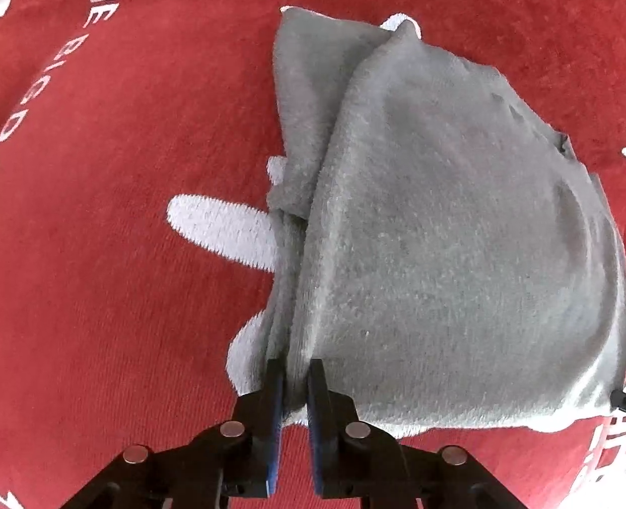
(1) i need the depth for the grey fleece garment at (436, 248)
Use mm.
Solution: 141 millimetres
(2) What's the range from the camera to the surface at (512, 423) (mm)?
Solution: 144 millimetres
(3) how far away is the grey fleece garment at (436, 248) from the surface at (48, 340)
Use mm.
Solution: 194 millimetres
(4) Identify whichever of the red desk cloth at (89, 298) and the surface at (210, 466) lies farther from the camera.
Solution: the red desk cloth at (89, 298)
